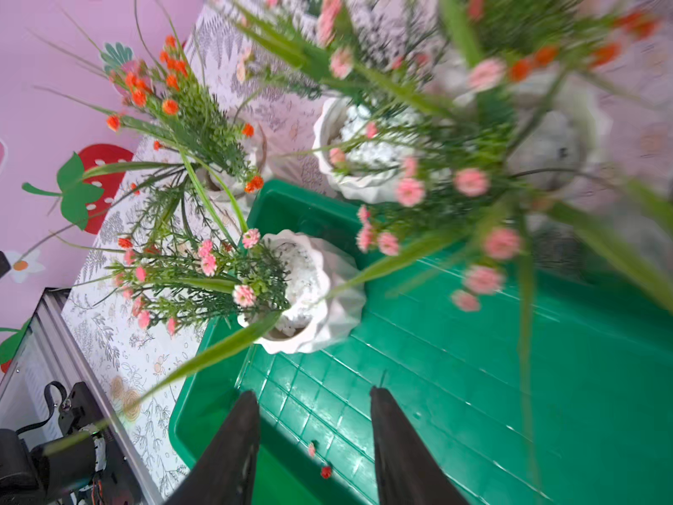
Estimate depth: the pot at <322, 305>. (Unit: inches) About 7.8 in.
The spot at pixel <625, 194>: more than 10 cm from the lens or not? Yes.
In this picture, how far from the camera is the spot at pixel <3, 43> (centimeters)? About 33.5 cm.
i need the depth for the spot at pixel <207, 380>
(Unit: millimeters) About 268 mm.
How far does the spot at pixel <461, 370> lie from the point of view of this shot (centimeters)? About 23.3 cm.
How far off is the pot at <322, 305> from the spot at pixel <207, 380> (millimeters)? About 159 mm.
